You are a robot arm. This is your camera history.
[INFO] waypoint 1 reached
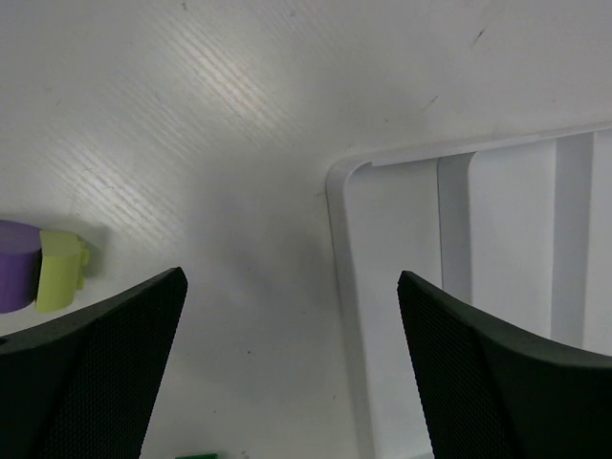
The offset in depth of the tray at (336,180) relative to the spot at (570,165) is -0.04m.
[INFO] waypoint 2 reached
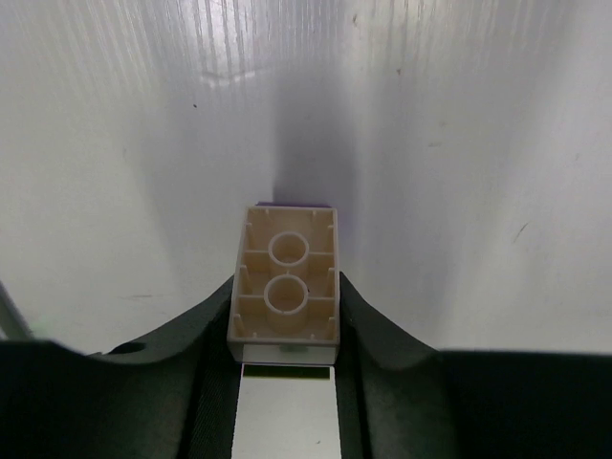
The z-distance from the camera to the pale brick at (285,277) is 0.11m.
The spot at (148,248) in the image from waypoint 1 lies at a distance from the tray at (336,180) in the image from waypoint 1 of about 0.13m.
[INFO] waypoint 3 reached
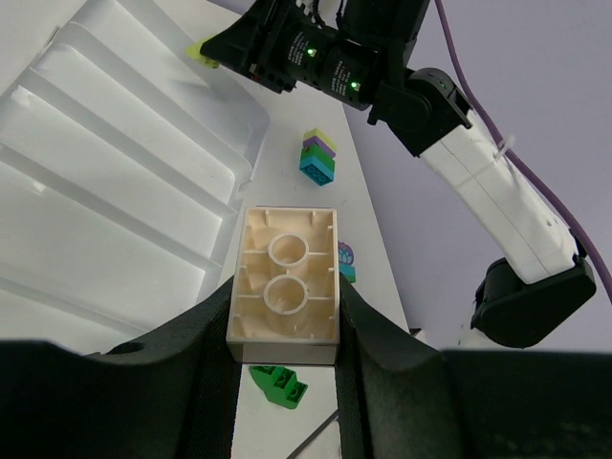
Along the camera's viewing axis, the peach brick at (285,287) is 0.11m out.
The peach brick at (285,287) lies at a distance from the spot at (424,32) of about 0.83m.
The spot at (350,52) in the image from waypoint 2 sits 0.12m from the camera.
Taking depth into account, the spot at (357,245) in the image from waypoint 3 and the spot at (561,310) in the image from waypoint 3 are 0.43m apart.
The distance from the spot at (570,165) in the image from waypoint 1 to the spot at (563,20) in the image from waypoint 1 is 0.11m.
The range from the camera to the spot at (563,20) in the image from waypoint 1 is 0.27m.
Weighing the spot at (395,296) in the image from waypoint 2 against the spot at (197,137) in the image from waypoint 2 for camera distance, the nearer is the spot at (197,137) in the image from waypoint 2.
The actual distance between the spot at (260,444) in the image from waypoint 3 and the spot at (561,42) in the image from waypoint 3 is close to 0.81m.
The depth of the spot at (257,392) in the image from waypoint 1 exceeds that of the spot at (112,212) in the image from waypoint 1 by 0.05m.
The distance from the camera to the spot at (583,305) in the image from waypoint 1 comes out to 0.29m.
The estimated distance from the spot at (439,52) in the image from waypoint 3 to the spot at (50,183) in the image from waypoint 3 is 0.74m.
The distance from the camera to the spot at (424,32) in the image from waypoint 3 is 0.78m.
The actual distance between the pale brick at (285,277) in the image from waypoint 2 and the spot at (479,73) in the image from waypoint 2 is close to 0.09m.
